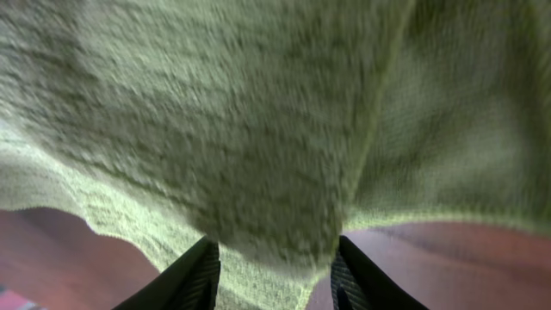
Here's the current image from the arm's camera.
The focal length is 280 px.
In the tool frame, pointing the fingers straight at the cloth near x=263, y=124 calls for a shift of 0.003 m left and 0.041 m up.
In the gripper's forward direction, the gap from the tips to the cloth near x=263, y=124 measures 0.017 m.
